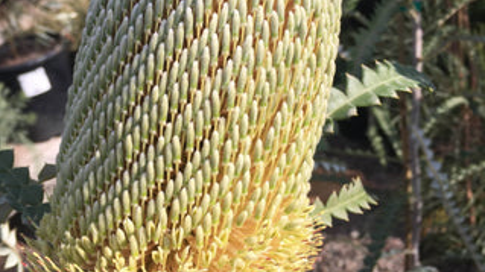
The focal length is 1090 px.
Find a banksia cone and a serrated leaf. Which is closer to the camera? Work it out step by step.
Banksia cone: pixel (196, 111), depth ≈ 34.5 cm
Serrated leaf: pixel (373, 88), depth ≈ 44.2 cm
Comparison: 34.5 < 44.2
Closer to the camera: banksia cone
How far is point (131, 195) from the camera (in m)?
0.353
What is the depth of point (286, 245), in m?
0.376
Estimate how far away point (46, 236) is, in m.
0.385
